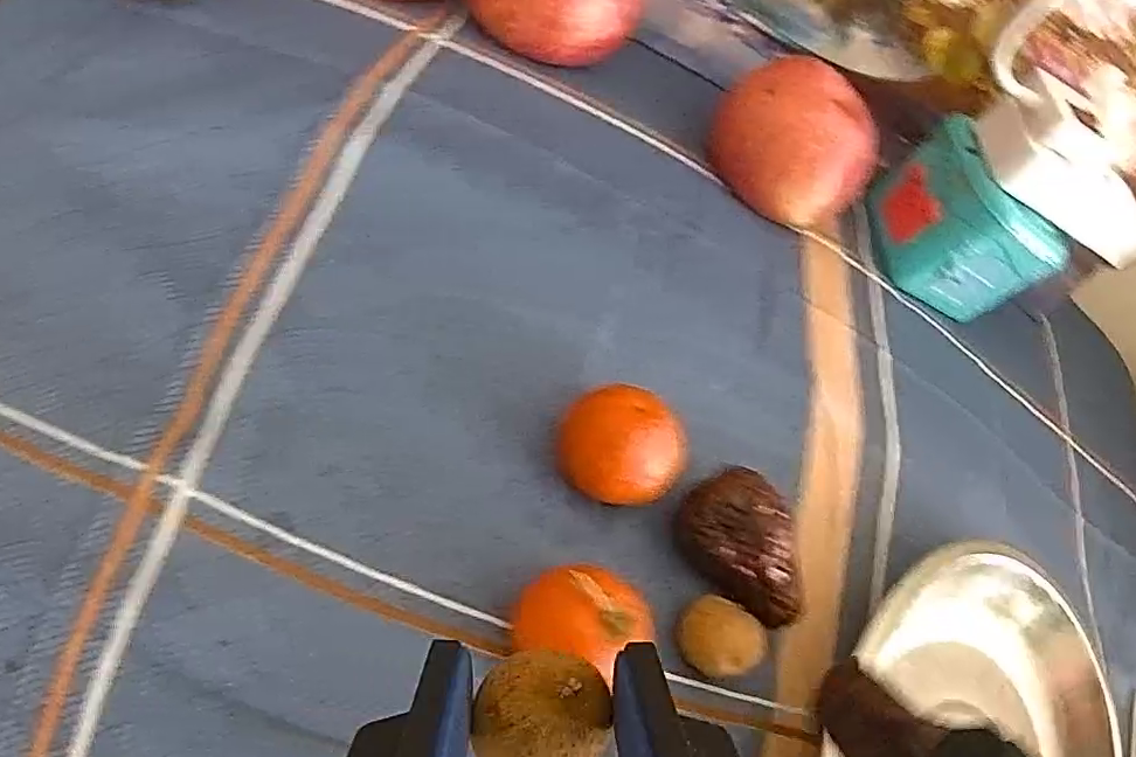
Prompt: Pulled directly away from the camera, would the small orange seen at (622, 437) lead the way ahead of the small brown kiwi-like fruit seen at (544, 707)?
[A] yes
[B] no
Response: A

Prompt: If the robot must leave behind whichever item appears nearer the bottom of the photo, which of the small brown kiwi-like fruit seen at (544, 707) or the small orange seen at (622, 437) does it take?
[A] the small orange
[B] the small brown kiwi-like fruit
Response: A

